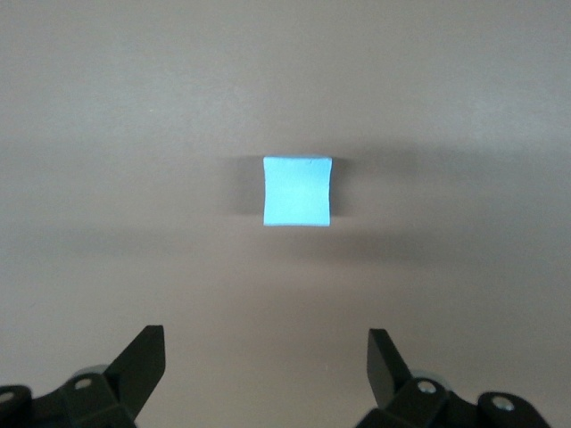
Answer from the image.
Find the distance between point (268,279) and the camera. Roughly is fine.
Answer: Approximately 38 cm.
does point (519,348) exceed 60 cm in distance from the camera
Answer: No
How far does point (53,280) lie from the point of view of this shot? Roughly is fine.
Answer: Looks like 39 cm.
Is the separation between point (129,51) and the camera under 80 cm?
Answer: Yes
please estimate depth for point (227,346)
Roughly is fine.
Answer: 40 cm from the camera.
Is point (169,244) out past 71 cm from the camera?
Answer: No
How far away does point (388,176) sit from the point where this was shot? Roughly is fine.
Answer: Close to 35 cm.
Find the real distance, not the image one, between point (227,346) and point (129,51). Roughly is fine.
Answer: Straight line: 33 cm.
